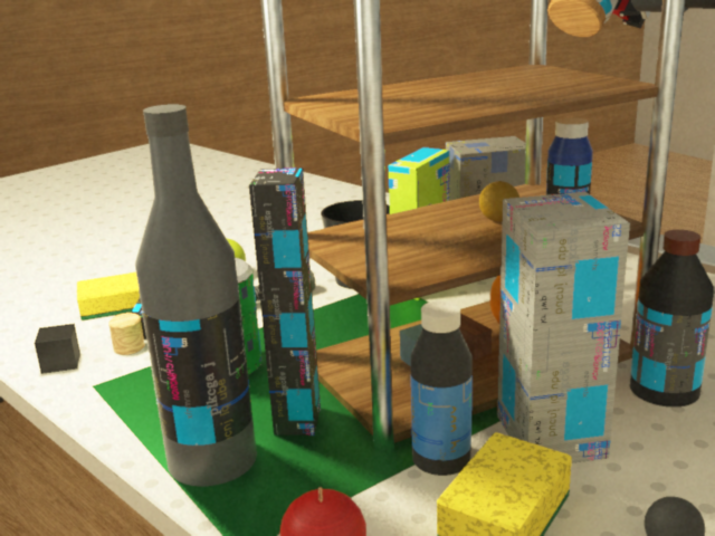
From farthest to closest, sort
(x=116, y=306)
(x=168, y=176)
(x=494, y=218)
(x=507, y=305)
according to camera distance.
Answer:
(x=116, y=306), (x=494, y=218), (x=507, y=305), (x=168, y=176)

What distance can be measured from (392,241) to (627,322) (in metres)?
0.309

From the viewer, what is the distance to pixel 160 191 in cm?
58.9

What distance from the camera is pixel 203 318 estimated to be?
0.605 metres

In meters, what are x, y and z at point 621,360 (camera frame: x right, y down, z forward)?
(0.266, 0.093, 0.813)

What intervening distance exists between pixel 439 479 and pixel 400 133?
0.279 metres

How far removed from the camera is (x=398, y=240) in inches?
30.05

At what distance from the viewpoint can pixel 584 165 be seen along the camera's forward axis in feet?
2.527

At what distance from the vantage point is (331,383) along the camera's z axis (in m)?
0.784

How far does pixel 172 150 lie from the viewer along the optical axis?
0.577m

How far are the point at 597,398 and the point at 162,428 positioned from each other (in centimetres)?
35.1

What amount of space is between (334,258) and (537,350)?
20.6cm

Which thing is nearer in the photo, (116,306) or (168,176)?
(168,176)

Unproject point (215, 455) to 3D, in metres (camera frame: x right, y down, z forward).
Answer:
(-0.115, 0.150, 0.650)

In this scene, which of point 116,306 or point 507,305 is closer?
point 507,305

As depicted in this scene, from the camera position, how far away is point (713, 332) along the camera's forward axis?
864 mm

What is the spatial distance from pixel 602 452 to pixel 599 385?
6.5cm

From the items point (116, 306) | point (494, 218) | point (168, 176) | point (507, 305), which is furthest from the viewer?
point (116, 306)

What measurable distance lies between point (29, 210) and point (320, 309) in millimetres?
676

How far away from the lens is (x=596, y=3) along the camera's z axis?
0.934m

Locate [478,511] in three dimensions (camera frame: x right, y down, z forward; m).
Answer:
(0.084, 0.169, 0.560)

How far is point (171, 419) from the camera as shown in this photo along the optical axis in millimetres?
642

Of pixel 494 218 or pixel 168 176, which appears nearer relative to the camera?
pixel 168 176
